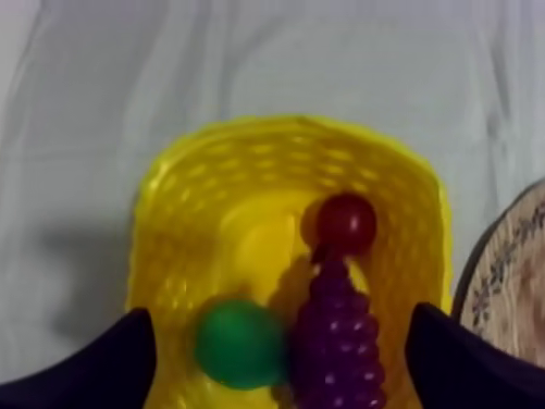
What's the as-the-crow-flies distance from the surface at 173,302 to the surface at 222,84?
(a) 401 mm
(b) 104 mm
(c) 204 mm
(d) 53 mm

(c) 204 mm

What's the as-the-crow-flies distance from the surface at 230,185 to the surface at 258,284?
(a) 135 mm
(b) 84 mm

(b) 84 mm

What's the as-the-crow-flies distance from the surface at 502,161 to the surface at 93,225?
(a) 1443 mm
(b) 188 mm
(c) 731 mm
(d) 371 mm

(d) 371 mm

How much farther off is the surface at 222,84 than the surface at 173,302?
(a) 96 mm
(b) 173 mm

(a) 96 mm

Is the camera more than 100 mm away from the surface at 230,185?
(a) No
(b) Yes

(b) Yes

